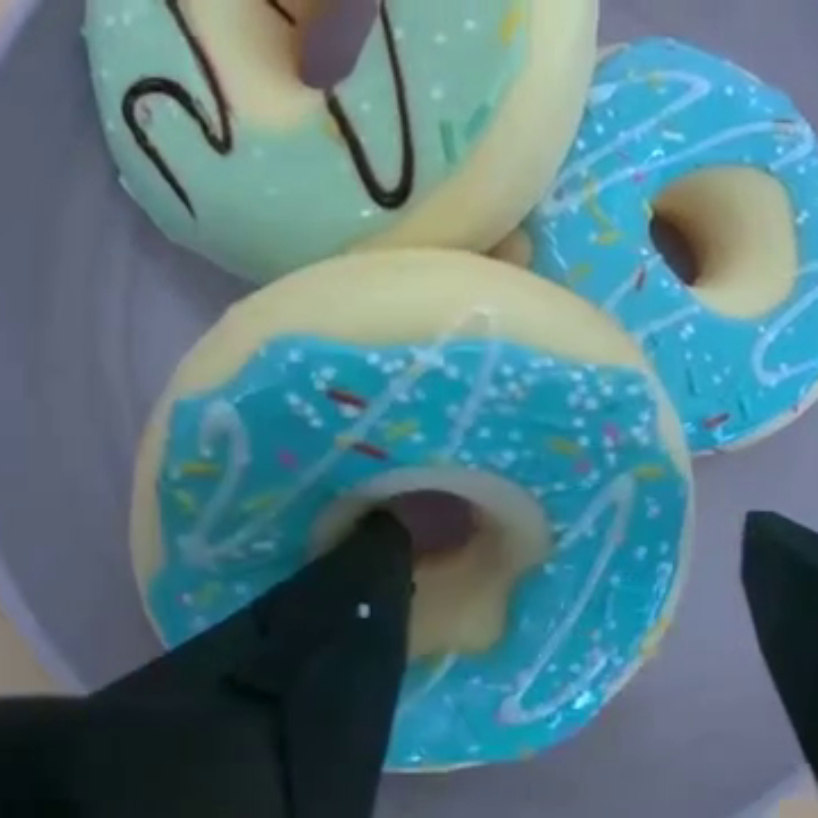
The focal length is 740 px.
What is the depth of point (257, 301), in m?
0.095
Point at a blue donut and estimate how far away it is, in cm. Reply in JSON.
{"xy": [685, 117], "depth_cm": 13.6}
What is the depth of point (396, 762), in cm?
10.7
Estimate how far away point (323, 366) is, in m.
0.088
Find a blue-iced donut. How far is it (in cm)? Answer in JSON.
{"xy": [453, 382], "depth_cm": 9.0}
